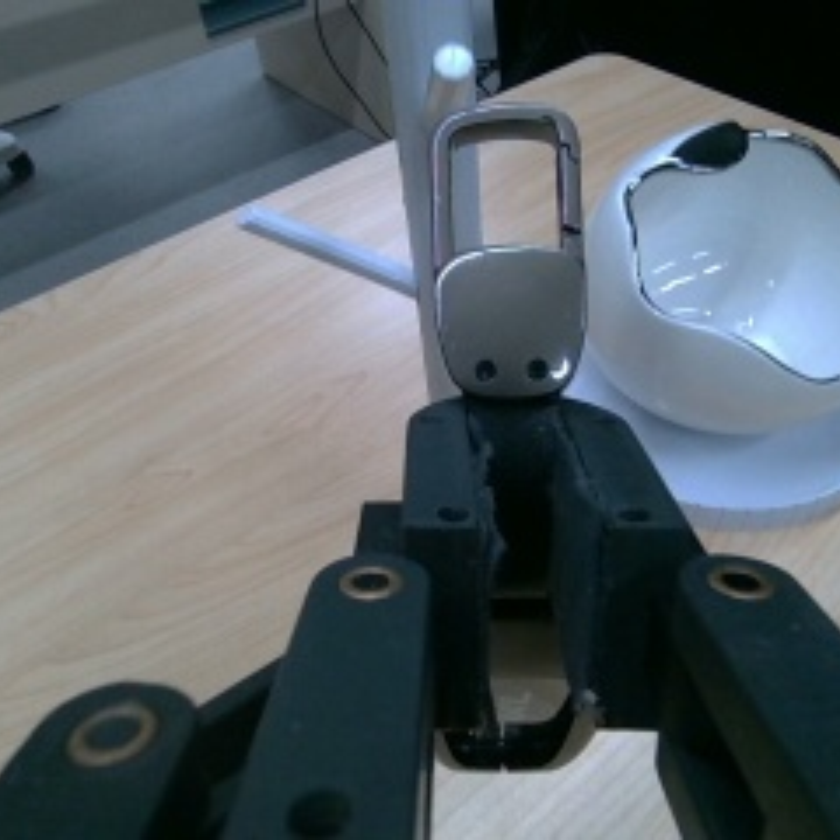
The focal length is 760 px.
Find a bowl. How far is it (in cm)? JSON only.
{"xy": [747, 250], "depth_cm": 35.6}
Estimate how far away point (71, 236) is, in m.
1.560
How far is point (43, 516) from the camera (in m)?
0.341
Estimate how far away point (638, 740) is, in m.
0.262
